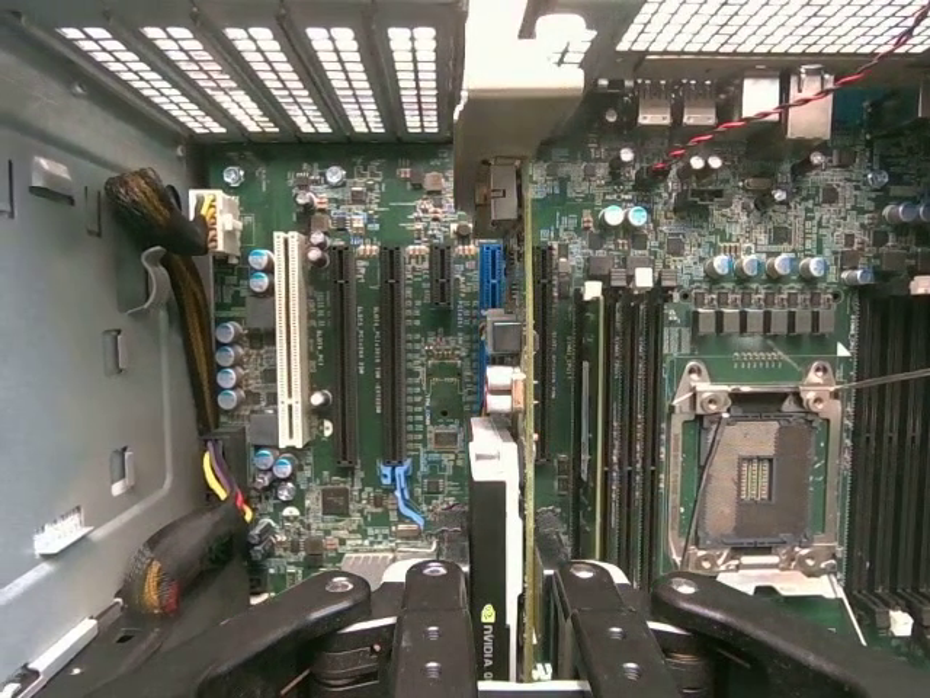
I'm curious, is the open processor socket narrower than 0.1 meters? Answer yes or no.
Yes
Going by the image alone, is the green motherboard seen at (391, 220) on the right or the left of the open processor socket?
left
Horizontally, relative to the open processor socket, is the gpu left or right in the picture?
left
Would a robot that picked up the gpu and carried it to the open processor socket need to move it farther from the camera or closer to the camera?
farther
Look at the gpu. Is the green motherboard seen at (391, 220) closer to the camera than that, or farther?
farther
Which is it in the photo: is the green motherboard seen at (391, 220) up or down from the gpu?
up
